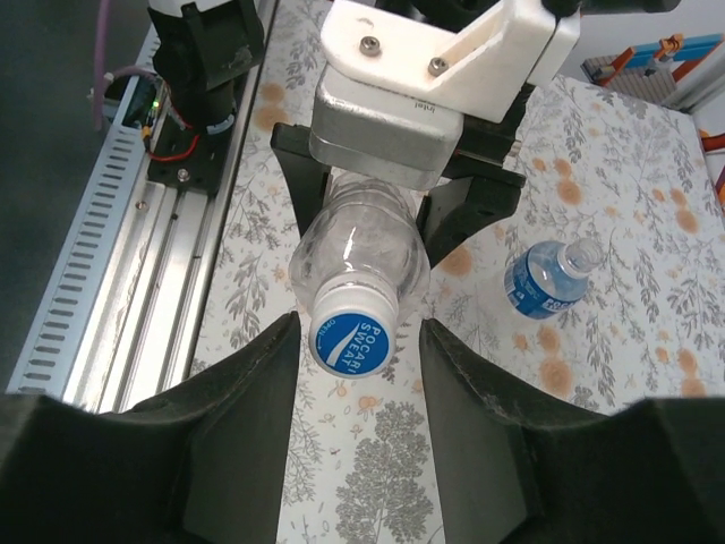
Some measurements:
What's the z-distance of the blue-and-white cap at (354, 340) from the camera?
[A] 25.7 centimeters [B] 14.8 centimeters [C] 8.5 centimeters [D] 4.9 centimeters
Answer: B
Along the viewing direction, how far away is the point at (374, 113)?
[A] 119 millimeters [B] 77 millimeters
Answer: A
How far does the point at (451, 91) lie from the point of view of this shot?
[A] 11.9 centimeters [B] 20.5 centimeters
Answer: A
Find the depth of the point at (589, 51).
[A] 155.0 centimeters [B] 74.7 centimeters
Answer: B
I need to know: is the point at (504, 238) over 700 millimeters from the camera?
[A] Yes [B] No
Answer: B
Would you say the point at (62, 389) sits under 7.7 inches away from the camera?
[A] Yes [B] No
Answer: B
